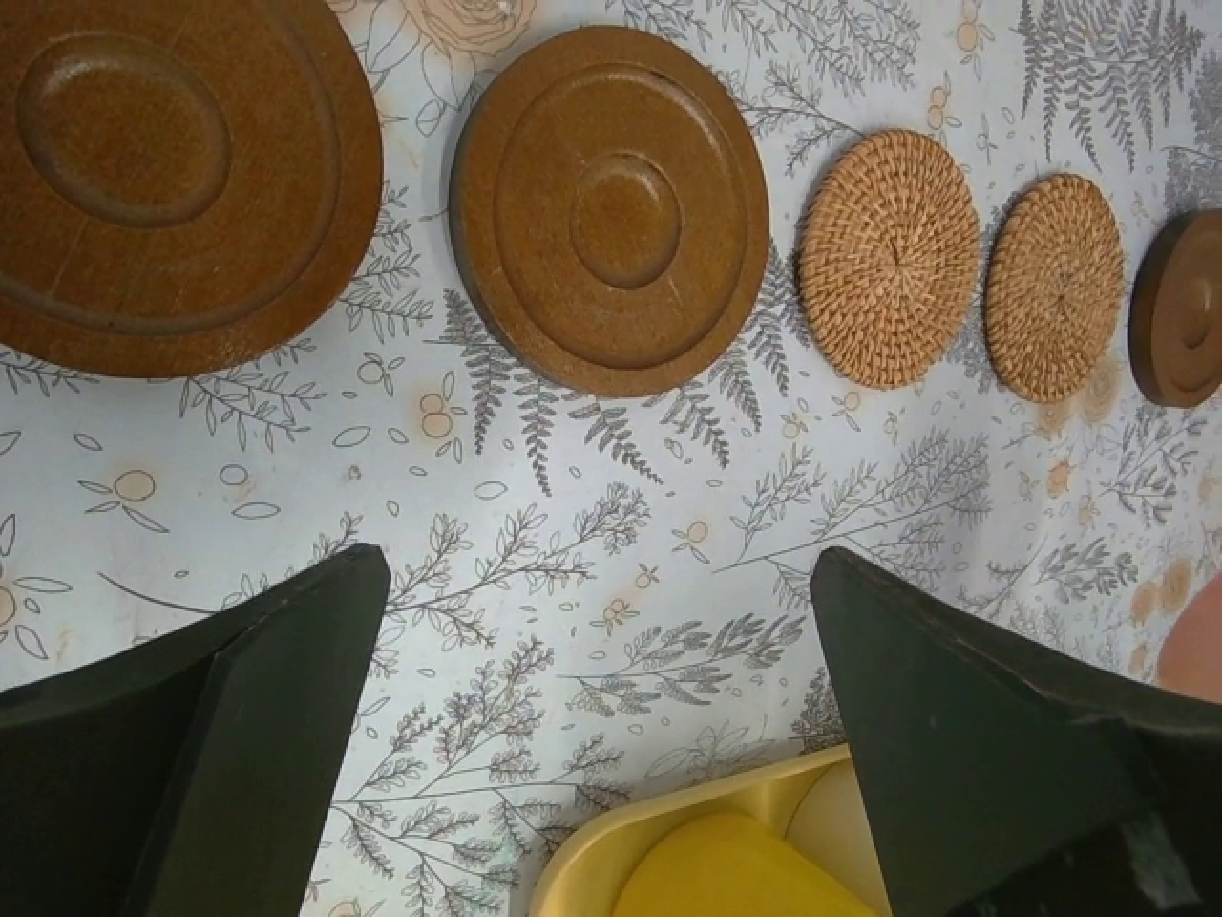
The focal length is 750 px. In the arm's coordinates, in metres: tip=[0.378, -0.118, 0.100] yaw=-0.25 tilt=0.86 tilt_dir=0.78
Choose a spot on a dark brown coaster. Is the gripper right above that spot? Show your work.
Dark brown coaster: at (1177, 291)
Spot straight below the gripper: (451, 489)
Offset right in the picture ≈ 0.395 m
Offset up in the picture ≈ 0.072 m
Picture right, in the arm's axes = (cos(yaw), sin(yaw)) = (cos(-0.25), sin(-0.25)) = (0.969, -0.247)
Picture up, in the arm's axes = (-sin(yaw), cos(yaw)) = (0.247, 0.969)
Move = offset right * picture right + offset up * picture up = 0.395 * (0.969, -0.247) + 0.072 * (0.247, 0.969) = (0.401, -0.028) m
Goal = tip + move = (0.378, -0.118) + (0.401, -0.028) = (0.779, -0.146) m
Distance to move = sqrt(0.401^2 + (-0.028)^2) = 0.402 m
Lined up (within 0.02 m)? 0.402 >= 0.02, so no
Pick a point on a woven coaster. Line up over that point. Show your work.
Woven coaster: at (892, 230)
Spot straight below the gripper: (451, 489)
Offset right in the picture ≈ 0.176 m
Offset up in the picture ≈ 0.087 m
Picture right, in the arm's axes = (cos(yaw), sin(yaw)) = (cos(-0.25), sin(-0.25)) = (0.969, -0.247)
Picture up, in the arm's axes = (-sin(yaw), cos(yaw)) = (0.247, 0.969)
Move = offset right * picture right + offset up * picture up = 0.176 * (0.969, -0.247) + 0.087 * (0.247, 0.969) = (0.192, 0.041) m
Goal = tip + move = (0.378, -0.118) + (0.192, 0.041) = (0.570, -0.077) m
Distance to move = sqrt(0.192^2 + 0.041^2) = 0.196 m
Already lined up (within 0.02 m)? 0.196 >= 0.02, so no
